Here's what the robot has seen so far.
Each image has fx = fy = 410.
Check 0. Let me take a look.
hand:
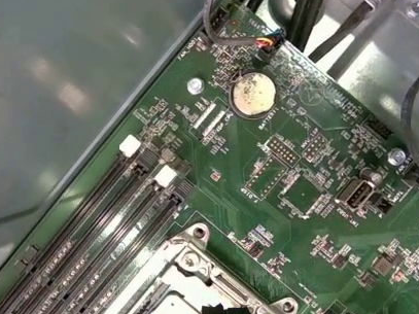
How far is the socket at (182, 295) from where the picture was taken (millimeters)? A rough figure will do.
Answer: ~190 mm
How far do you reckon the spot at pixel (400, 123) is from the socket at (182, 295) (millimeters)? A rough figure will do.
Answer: ~137 mm
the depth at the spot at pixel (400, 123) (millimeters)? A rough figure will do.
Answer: ~206 mm
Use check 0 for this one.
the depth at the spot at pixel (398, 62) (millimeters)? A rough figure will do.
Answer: ~207 mm
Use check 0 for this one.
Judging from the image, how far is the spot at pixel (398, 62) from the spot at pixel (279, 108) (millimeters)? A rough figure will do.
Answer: ~68 mm
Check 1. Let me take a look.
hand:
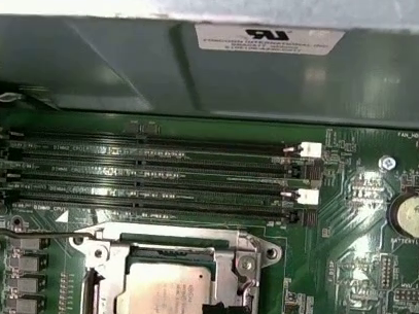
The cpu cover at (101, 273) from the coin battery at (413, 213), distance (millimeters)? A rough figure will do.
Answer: ~149 mm
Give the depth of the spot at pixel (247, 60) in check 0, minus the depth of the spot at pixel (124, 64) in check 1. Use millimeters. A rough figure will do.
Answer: 81 mm
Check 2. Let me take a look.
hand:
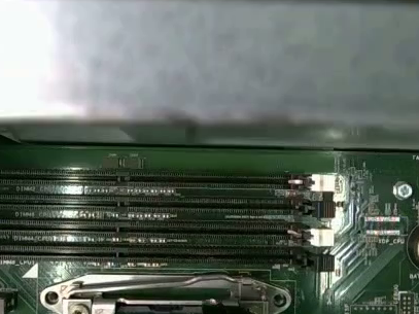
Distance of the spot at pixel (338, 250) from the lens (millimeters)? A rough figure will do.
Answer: ~172 mm
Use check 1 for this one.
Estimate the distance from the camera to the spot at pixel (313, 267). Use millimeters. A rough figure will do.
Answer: ~194 mm
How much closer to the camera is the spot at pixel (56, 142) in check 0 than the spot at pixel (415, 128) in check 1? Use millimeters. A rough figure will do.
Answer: 44 mm
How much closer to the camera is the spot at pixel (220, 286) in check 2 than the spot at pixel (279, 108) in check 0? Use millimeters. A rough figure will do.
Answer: 28 mm
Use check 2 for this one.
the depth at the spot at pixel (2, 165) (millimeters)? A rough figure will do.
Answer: ~165 mm
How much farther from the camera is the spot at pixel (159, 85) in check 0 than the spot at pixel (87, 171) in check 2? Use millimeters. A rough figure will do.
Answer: 28 mm
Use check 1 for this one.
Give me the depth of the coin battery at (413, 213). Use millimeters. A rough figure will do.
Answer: ~188 mm
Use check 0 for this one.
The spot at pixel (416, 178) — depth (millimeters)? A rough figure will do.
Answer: ~182 mm
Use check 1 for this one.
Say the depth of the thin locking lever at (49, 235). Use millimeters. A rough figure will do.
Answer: ~176 mm
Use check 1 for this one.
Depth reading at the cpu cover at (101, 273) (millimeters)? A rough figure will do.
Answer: ~193 mm
